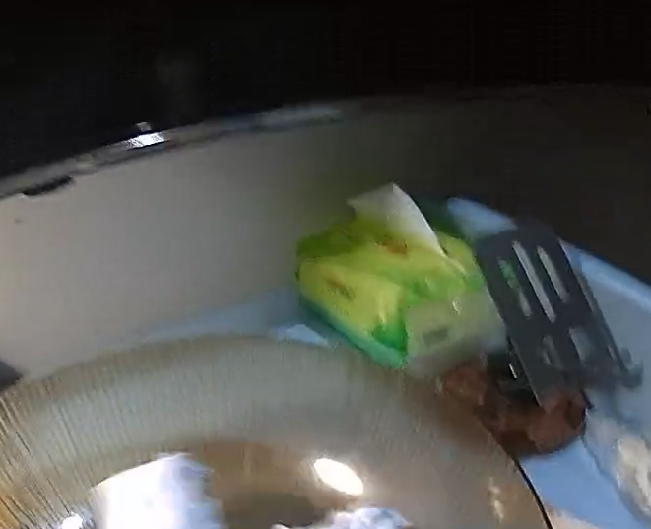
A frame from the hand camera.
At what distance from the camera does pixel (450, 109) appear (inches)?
19.7 in

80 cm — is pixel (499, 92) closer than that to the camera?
yes

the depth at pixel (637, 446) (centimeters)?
30.4 cm

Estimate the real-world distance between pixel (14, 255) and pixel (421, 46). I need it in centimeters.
29.4 cm

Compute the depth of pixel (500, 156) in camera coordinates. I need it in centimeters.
54.6 cm

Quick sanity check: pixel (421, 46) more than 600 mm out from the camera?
no

